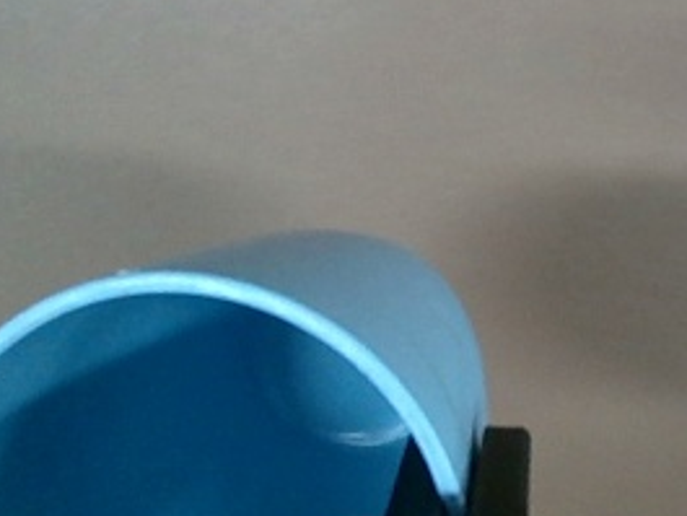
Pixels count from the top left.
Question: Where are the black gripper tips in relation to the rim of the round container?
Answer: One black tip is inside the rim and the other is just outside it, on the right side.

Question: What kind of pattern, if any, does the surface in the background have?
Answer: Plain, with soft shadows

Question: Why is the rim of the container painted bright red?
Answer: The rim isn't red; it is light blue.

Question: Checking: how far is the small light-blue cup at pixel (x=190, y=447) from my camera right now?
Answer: 19.7 cm

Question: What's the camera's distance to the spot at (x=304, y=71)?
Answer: 33.6 cm

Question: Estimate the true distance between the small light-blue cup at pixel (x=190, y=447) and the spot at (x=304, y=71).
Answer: 16.9 cm

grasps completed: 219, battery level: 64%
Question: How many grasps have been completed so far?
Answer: So far, 219 grasps have been completed.

